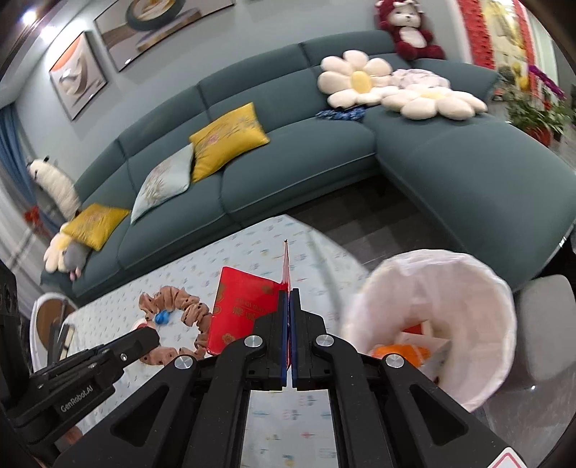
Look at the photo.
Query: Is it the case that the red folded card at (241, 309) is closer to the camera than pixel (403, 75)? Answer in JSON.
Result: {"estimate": true}
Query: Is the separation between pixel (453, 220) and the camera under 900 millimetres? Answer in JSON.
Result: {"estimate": true}
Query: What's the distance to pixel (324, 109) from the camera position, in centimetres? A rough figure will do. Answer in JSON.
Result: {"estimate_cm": 114}
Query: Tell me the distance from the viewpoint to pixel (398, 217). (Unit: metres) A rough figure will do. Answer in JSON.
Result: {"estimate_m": 0.97}
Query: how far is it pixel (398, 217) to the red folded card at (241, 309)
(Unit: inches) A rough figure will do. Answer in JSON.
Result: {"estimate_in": 40}
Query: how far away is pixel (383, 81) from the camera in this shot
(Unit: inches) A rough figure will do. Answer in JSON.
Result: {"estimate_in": 40}
